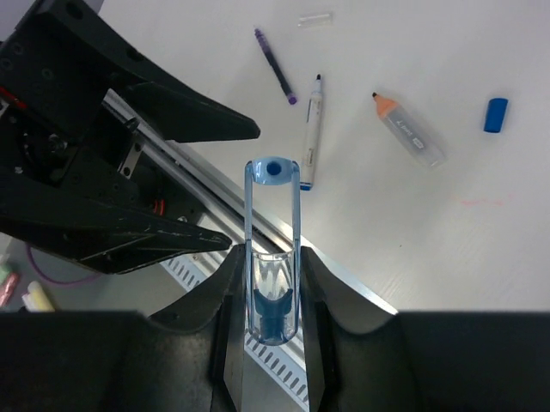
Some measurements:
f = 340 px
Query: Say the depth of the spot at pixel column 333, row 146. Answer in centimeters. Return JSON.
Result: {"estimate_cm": 39.6}
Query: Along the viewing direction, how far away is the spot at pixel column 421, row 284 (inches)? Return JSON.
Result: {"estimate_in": 14.1}
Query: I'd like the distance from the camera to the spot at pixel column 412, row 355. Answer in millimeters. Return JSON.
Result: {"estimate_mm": 34}
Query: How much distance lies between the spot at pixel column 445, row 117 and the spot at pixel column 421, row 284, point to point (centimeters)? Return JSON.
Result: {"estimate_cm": 17.8}
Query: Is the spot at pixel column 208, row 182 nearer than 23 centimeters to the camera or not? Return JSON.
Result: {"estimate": false}
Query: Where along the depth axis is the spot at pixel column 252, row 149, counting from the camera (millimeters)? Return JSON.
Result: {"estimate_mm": 441}
